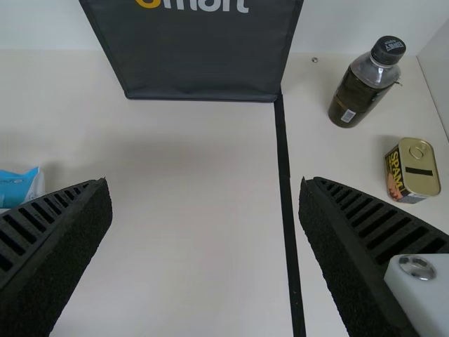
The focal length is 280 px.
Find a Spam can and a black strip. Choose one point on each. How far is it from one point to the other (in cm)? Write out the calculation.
Spam can: at (410, 164), depth ≈ 43.6 cm
Black strip: at (298, 322), depth ≈ 38.0 cm
Offset across the image ≈ 29.4 cm
Depth offset = 43.6 − 38.0 = 5.6 cm
Total distance = √(offset across the image² + depth offset²) = √(29.4² + 5.6²) = 29.9 cm
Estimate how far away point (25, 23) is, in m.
0.54
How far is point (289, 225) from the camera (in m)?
0.44
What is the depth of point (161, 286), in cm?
39.7
